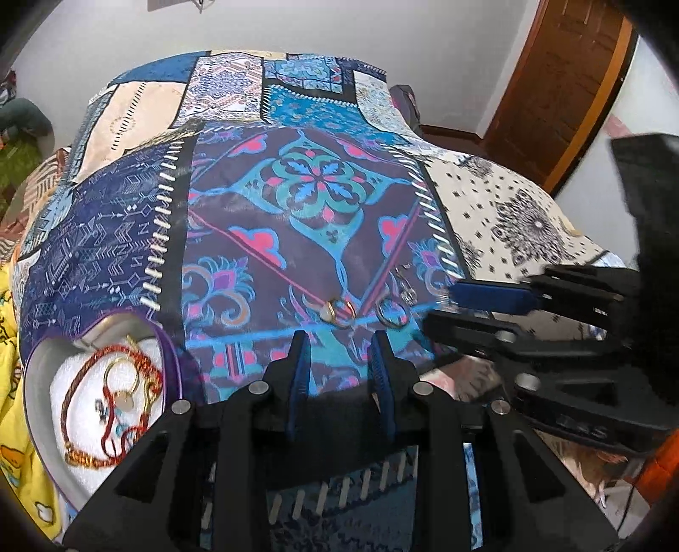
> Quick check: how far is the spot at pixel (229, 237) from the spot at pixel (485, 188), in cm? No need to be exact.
25 centimeters
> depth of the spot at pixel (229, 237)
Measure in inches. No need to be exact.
6 inches
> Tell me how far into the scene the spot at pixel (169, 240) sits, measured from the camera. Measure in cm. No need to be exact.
13 centimeters
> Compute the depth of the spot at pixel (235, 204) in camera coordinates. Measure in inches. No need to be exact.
6 inches
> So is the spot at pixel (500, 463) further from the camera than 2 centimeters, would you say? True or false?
true
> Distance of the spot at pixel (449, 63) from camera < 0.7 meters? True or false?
false
